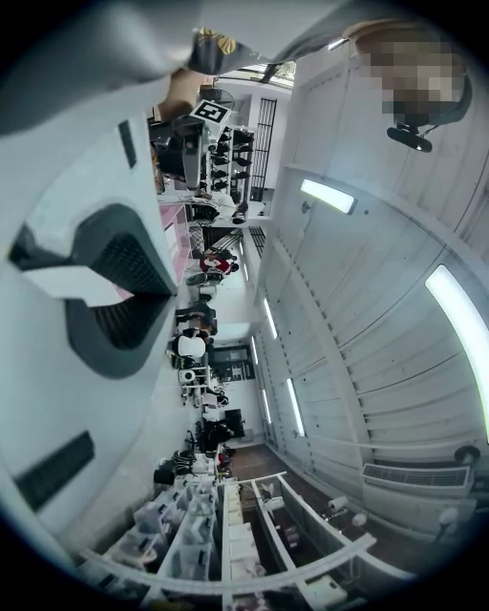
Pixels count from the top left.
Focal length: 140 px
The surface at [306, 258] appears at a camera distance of 2.65 m.
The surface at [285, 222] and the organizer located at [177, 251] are 3.49 m apart.
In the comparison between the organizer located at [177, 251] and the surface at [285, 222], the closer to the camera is the organizer located at [177, 251].
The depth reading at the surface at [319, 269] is 2.28 m.
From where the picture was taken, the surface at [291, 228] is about 3.07 m away.
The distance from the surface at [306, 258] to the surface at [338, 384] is 2.21 m.
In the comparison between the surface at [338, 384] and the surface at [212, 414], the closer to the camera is the surface at [338, 384].
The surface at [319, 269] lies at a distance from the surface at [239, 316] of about 3.32 m.
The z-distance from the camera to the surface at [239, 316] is 5.04 m.
